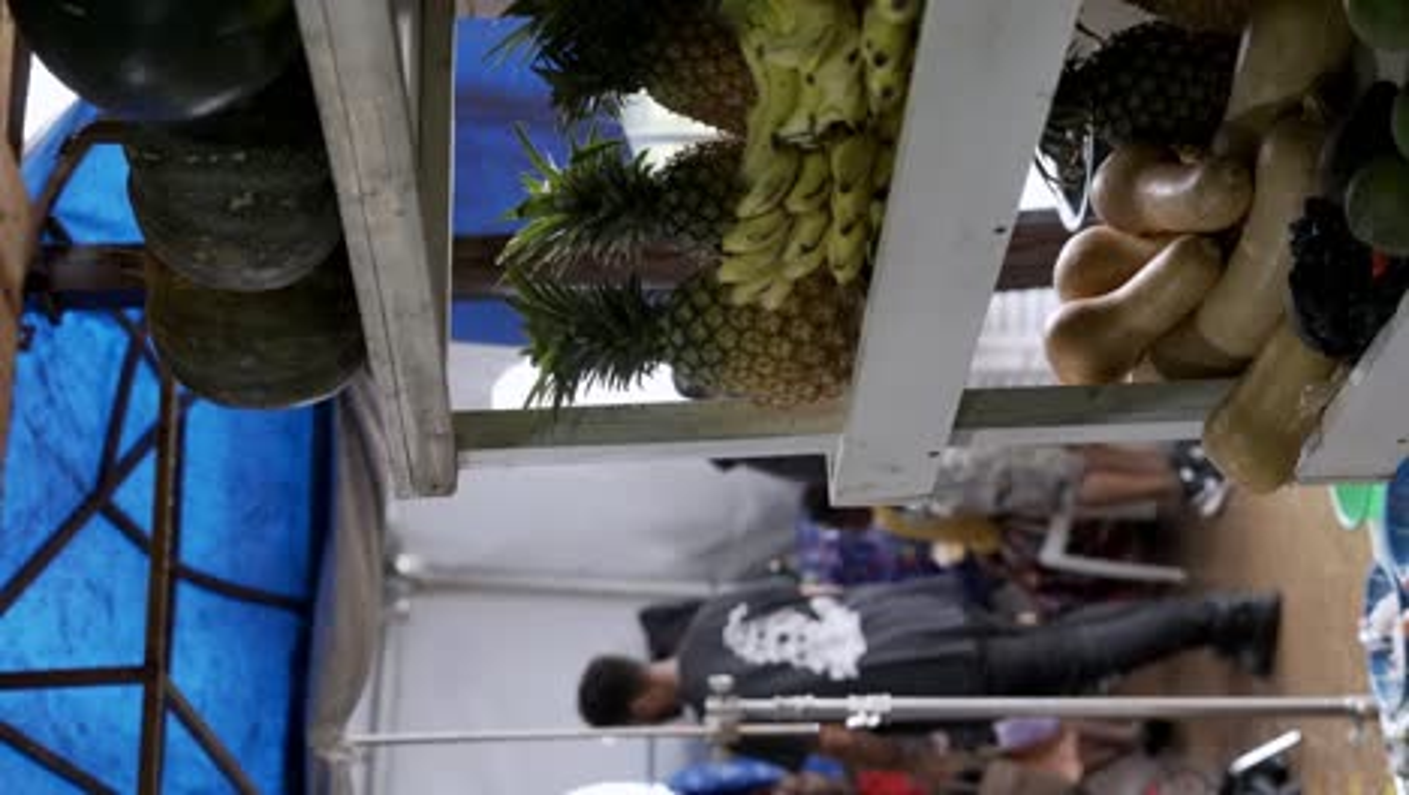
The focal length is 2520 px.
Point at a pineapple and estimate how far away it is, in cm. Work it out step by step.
Position in the image: (690, 338)
Edge pixels: (528, 332), (853, 344)
Size in the image = sqrt((853 - 528)^2 + (344 - 332)^2) = 325 px
True size ≈ 34.6 cm
Distance from the camera = focal length * true size / size in the image = 2520 * 34.6 / 325 = 268.3 cm
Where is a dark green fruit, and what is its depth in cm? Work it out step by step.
Position in the image: (260, 335)
Edge pixels: (152, 329), (362, 341)
Size in the image = sqrt((362 - 152)^2 + (341 - 329)^2) = 210 px
True size ≈ 23.0 cm
Distance from the camera = focal length * true size / size in the image = 2520 * 23.0 / 210 = 276.0 cm
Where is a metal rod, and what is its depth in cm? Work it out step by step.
Position in the image: (1049, 709)
Edge pixels: (712, 703), (1374, 709)
Size in the image = sqrt((1374 - 712)^2 + (709 - 703)^2) = 662 px
True size ≈ 119.7 cm
Distance from the camera = focal length * true size / size in the image = 2520 * 119.7 / 662 = 455.7 cm
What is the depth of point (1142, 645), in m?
6.09
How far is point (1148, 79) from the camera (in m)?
2.70
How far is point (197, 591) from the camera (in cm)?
497.5
